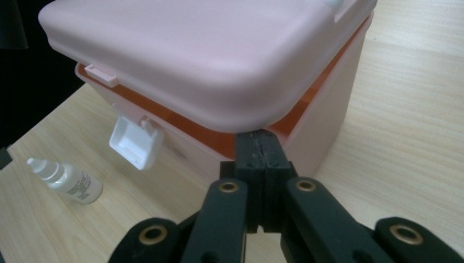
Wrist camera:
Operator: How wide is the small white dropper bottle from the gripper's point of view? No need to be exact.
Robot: 3 cm
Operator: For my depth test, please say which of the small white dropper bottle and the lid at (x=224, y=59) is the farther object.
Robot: The small white dropper bottle
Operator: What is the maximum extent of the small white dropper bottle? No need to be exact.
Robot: 8 cm
